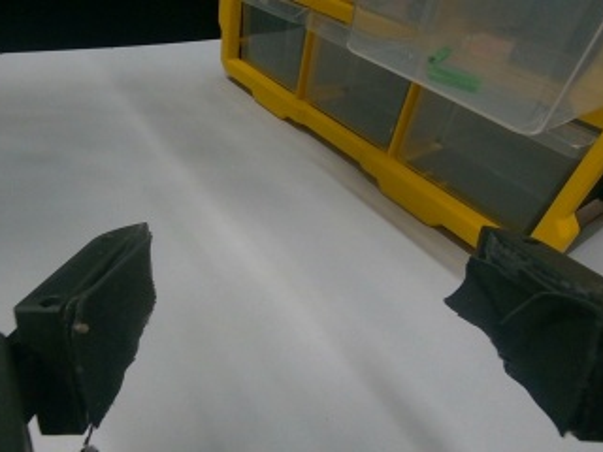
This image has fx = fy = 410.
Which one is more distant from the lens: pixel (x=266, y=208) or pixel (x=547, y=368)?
Pixel (x=266, y=208).
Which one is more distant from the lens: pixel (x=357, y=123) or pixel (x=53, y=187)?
Pixel (x=357, y=123).
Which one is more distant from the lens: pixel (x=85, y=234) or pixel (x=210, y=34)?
Pixel (x=210, y=34).
